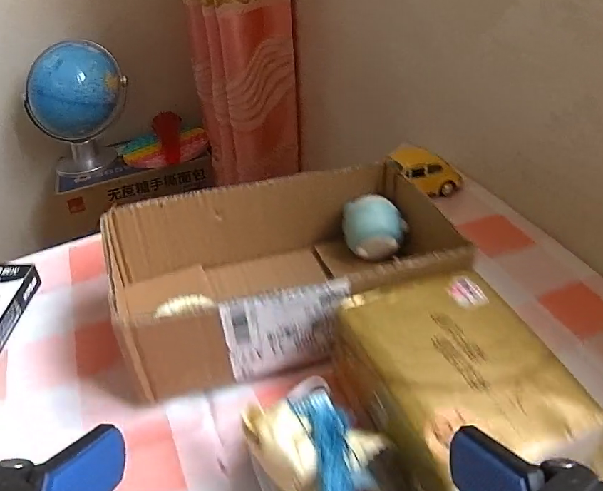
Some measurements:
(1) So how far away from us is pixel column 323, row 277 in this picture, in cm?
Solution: 41.0 cm
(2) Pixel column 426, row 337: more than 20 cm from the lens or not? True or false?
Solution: true
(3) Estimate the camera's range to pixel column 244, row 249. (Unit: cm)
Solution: 42.2 cm
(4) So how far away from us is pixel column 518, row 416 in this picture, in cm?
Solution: 22.0 cm
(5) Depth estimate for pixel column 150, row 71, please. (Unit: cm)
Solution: 118.9 cm
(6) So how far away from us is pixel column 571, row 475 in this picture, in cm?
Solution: 8.3 cm
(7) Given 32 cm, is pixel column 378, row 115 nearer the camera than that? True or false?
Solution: false
